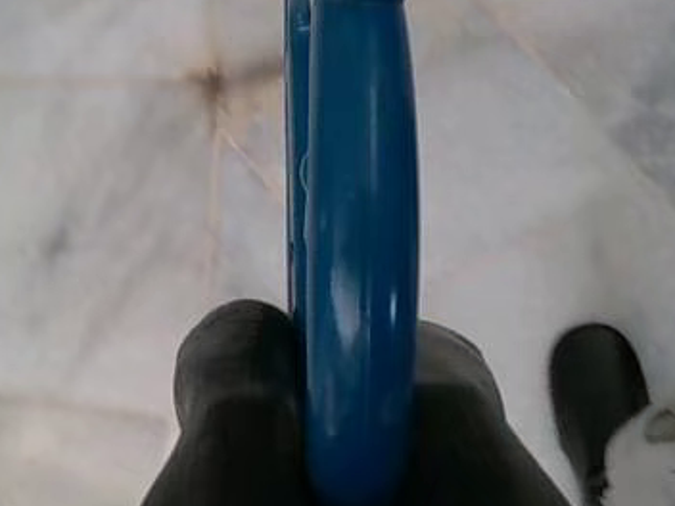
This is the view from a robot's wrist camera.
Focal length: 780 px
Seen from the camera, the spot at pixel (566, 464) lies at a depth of 63.0cm.
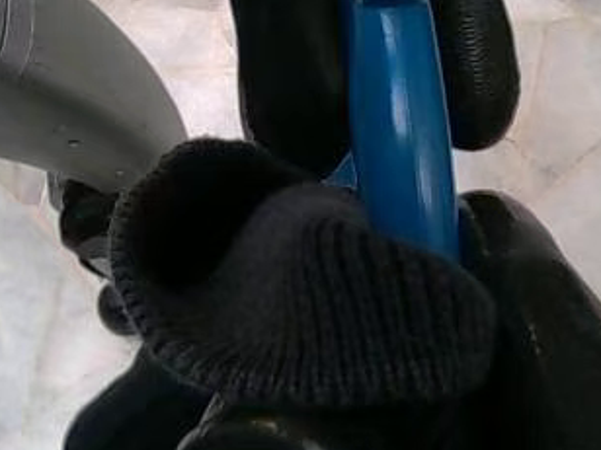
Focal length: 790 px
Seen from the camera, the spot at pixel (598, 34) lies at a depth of 93.7cm.
